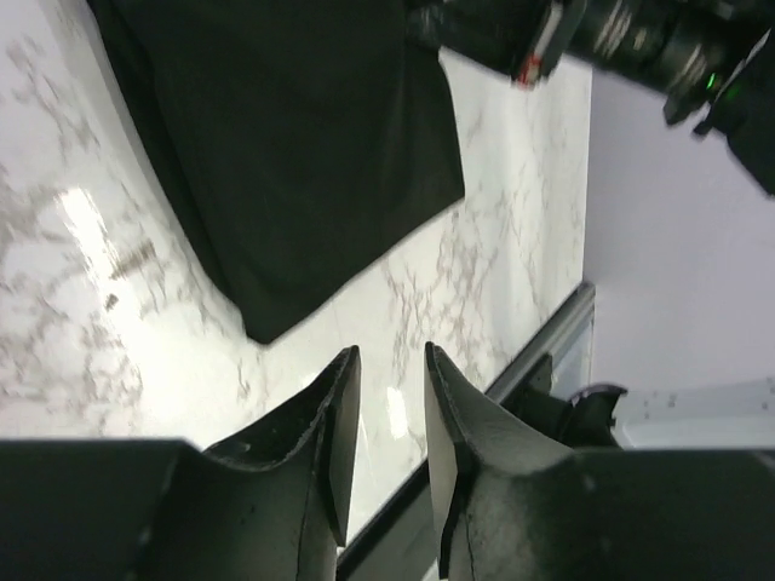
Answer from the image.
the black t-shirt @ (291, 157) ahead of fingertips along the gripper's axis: 14.9 centimetres
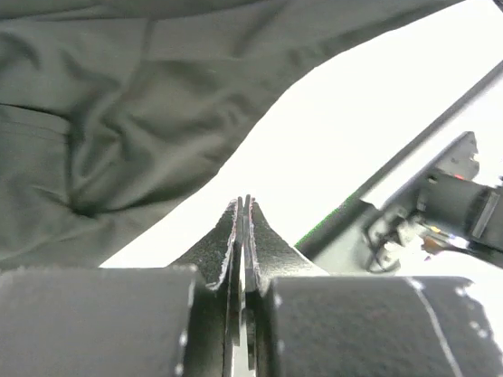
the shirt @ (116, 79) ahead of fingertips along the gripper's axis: 10.8 centimetres
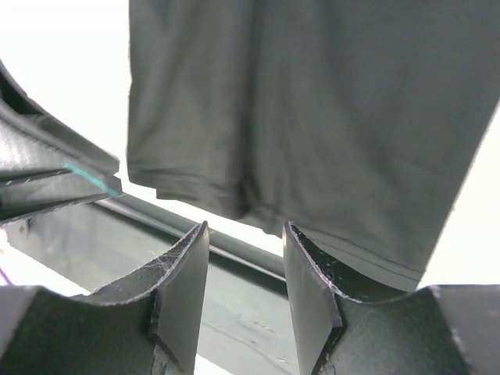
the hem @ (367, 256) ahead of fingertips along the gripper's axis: 1.4 centimetres
